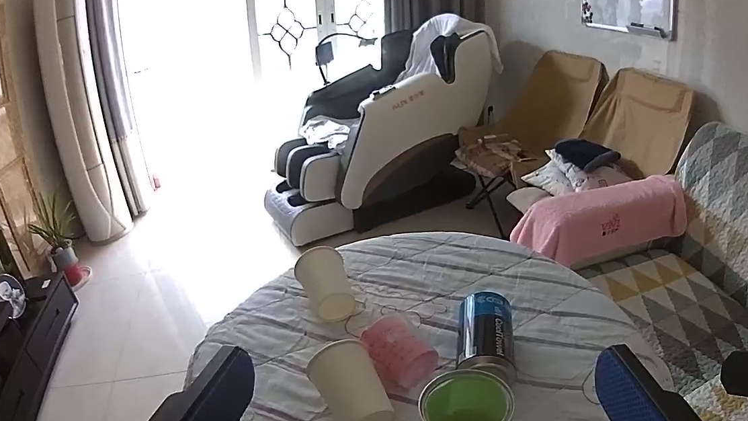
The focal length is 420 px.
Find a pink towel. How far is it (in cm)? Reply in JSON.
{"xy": [570, 227], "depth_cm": 106.2}
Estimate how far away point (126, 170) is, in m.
2.247
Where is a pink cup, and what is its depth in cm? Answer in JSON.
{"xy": [402, 358], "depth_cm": 41.3}
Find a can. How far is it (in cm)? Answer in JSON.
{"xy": [484, 325], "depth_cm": 43.4}
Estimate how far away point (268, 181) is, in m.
2.728
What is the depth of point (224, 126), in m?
2.835
